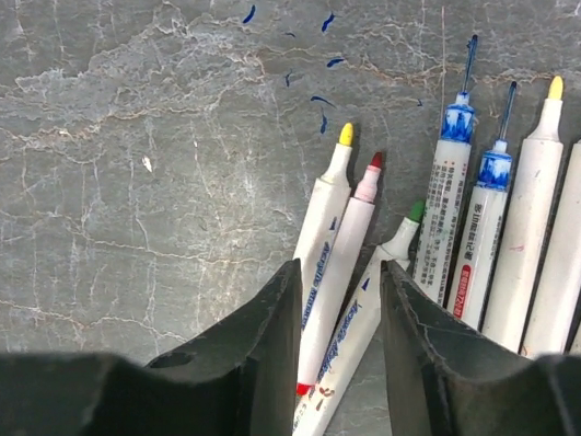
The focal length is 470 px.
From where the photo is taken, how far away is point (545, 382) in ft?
0.105

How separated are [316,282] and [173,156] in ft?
0.231

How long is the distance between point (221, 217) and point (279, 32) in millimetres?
69

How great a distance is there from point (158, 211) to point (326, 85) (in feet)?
0.256

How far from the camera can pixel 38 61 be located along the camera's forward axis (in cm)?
18.8

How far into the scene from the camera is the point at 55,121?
190 millimetres

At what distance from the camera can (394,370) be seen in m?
0.103

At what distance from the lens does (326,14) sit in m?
0.161

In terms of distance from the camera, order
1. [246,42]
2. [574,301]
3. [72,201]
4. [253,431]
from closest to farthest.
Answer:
1. [253,431]
2. [574,301]
3. [246,42]
4. [72,201]

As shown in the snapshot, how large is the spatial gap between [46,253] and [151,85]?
79 mm

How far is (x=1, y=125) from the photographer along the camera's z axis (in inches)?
7.69

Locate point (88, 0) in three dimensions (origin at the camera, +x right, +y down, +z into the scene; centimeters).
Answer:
(-7.3, -7.9, 18.1)

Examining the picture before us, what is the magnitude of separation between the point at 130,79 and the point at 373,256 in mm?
109

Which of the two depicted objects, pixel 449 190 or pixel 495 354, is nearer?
pixel 495 354

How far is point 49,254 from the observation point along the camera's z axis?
0.197 metres

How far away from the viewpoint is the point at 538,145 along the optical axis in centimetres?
14.2

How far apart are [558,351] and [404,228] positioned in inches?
2.58

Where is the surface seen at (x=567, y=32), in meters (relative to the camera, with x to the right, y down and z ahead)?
(0.090, -0.060, 0.143)

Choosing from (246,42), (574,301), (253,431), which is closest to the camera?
(253,431)

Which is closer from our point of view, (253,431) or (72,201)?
(253,431)

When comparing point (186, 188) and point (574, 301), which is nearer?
point (574, 301)

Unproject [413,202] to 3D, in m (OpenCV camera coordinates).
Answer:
(0.043, -0.006, 0.161)

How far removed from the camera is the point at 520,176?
0.146 m
